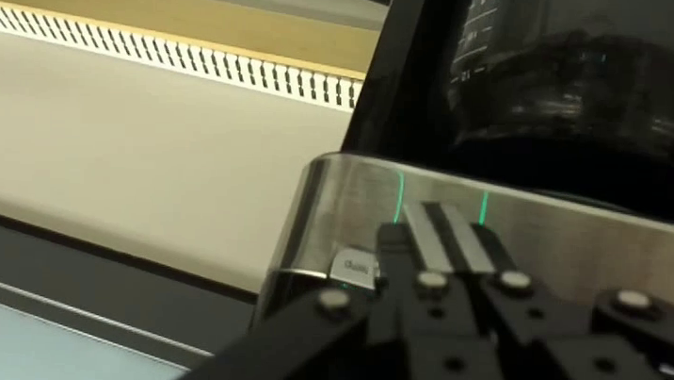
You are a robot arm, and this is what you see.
From the look of it, the spot at (53, 227) is 71.2 cm from the camera.
From the look of it, the boxy black-and-silver coffee maker near (645, 251) is 20.9 cm from the camera.
From the look of it, the spot at (274, 135) is 71.9 cm from the camera.
From the look of it, the spot at (2, 105) is 76.7 cm from the camera.
From the look of it, the spot at (198, 293) is 67.1 cm from the camera.
From the look of it, the spot at (619, 131) is 25.7 cm from the camera.
From the lens, the spot at (78, 361) is about 70.8 cm away.
The picture puts the spot at (632, 379) at a depth of 9.8 cm.
